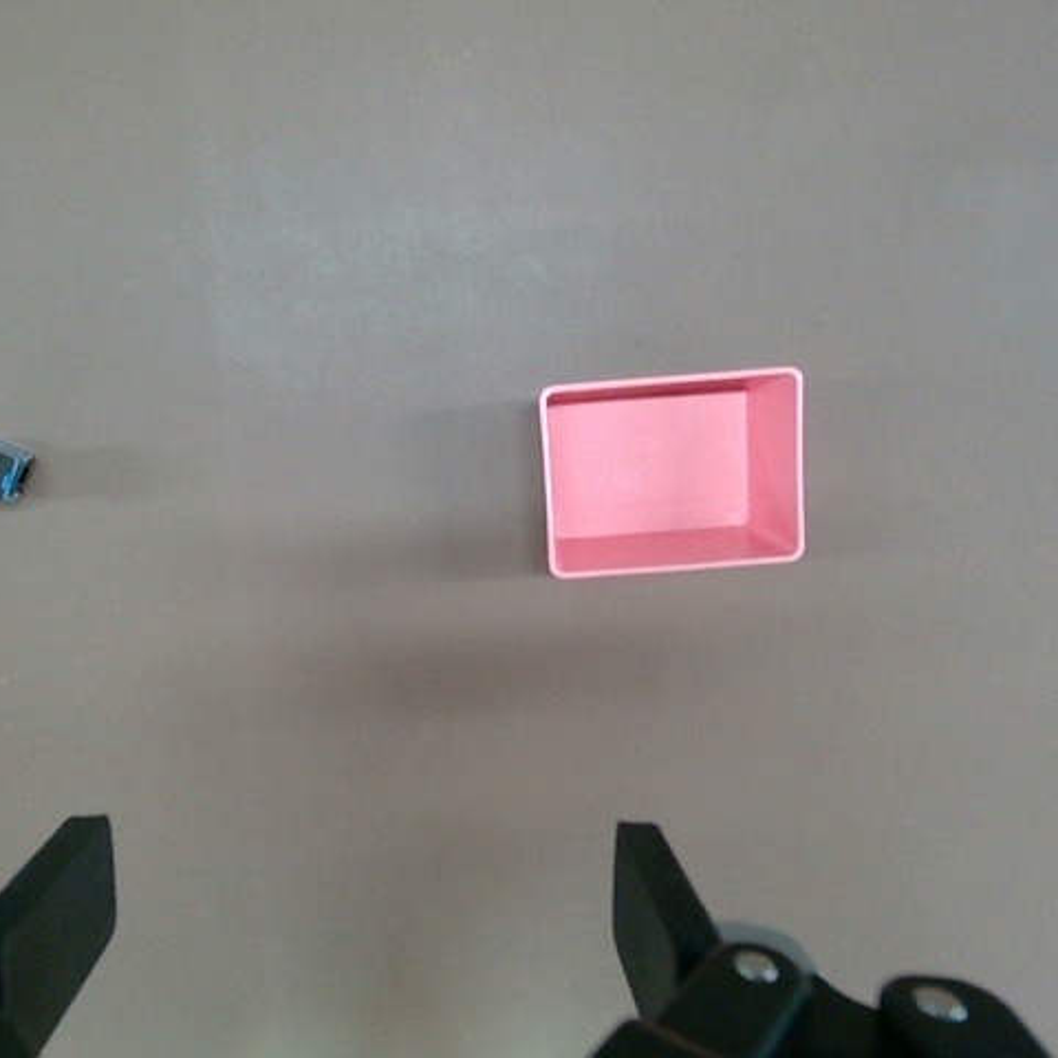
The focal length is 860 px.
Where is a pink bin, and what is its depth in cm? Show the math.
Pixel: (671, 472)
Edges: (546, 481), (801, 464)
Size in pixels = √((801 − 546)² + (481 − 464)²) = 256 px
True size ≈ 15.1 cm
Distance = focal length × true size ÷ size in pixels = 860 × 15.1 ÷ 256 = 50.7 cm
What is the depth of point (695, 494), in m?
0.544
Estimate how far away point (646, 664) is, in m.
0.565
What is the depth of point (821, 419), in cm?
53.4
